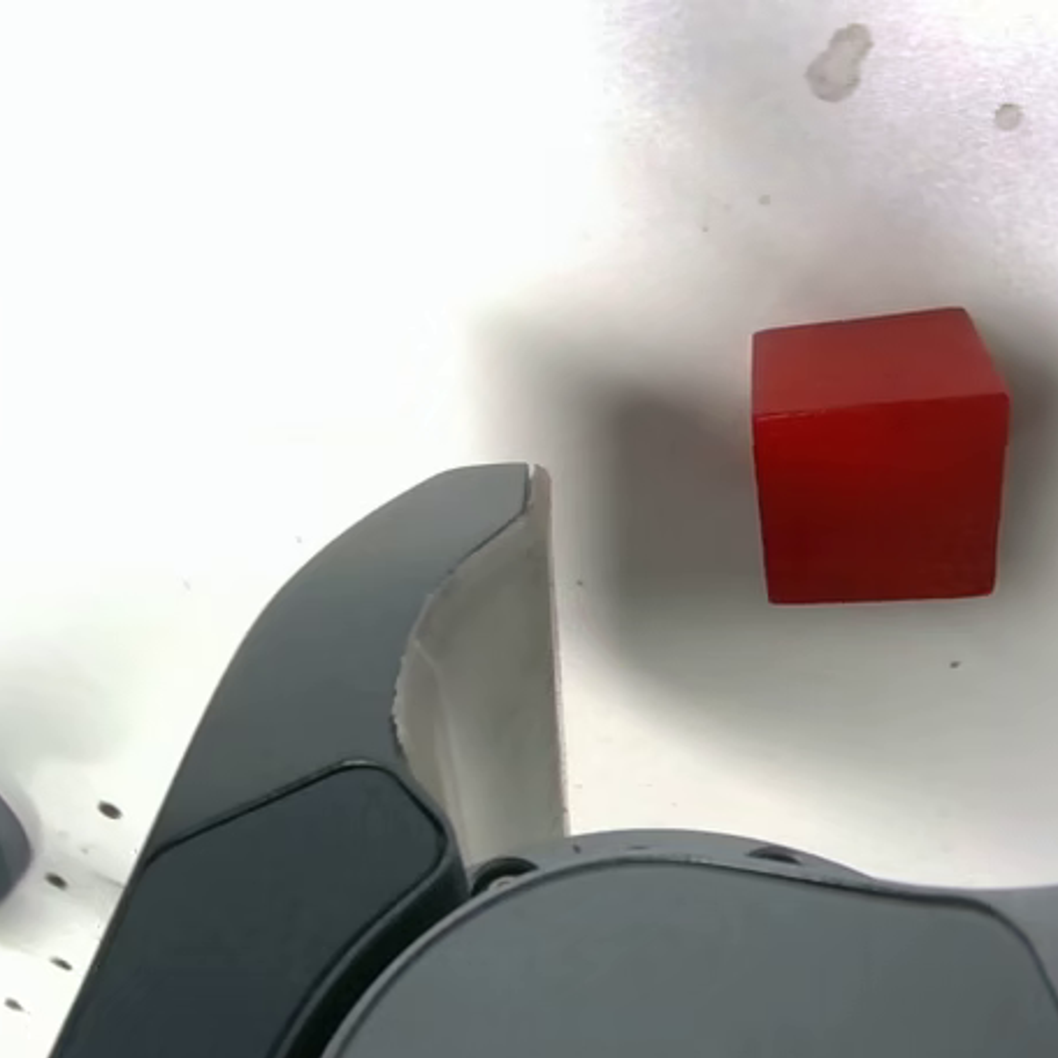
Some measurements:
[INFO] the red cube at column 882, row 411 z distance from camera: 14.9cm
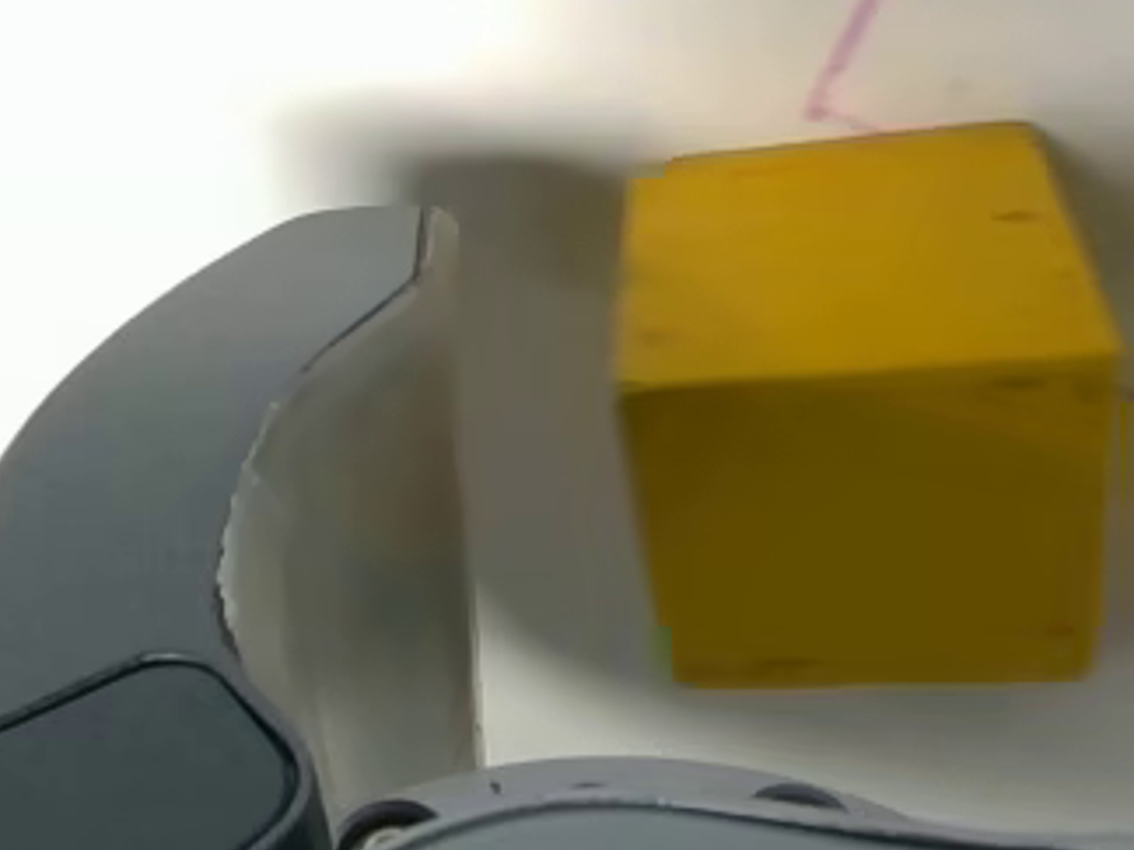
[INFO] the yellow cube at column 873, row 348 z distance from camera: 11.2cm
